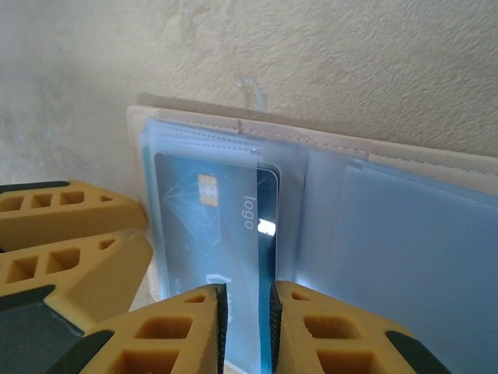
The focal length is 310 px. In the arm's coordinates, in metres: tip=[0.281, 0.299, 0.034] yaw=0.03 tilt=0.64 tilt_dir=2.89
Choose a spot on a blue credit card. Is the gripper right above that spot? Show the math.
Blue credit card: pixel (210, 226)
Where the gripper would land: (273, 274)
Error right in the picture ≈ -0.027 m
Error up in the picture ≈ 0.012 m
Picture right, in the arm's axes = (cos(yaw), sin(yaw)) = (cos(0.03), sin(0.03)) = (1.000, 0.030)
Picture up, in the arm's axes = (-sin(yaw), cos(yaw)) = (-0.030, 1.000)
Move = error right · picture right + error up · picture up = -0.027 · (1.000, 0.030) + 0.012 · (-0.030, 1.000) = (-0.027, 0.011) m
Goal = tip + move = (0.281, 0.299) + (-0.027, 0.011) = (0.254, 0.310) m
Length of the move = √((-0.027)² + 0.011²) = 0.029 m
Lined up (within 0.02 m)? 0.029 ≥ 0.02, so no
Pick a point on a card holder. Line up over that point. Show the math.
Card holder: pixel (350, 234)
Where the gripper would land: (273, 274)
Error right in the picture ≈ 0.022 m
Error up in the picture ≈ 0.018 m
Picture right, in the arm's axes = (cos(yaw), sin(yaw)) = (cos(0.03), sin(0.03)) = (1.000, 0.030)
Picture up, in the arm's axes = (-sin(yaw), cos(yaw)) = (-0.030, 1.000)
Move = error right · picture right + error up · picture up = 0.022 · (1.000, 0.030) + 0.018 · (-0.030, 1.000) = (0.021, 0.019) m
Goal = tip + move = (0.281, 0.299) + (0.021, 0.019) = (0.302, 0.318) m
Length of the move = √(0.021² + 0.019²) = 0.028 m
Lined up before the move (within 0.02 m)? 0.028 ≥ 0.02, so no
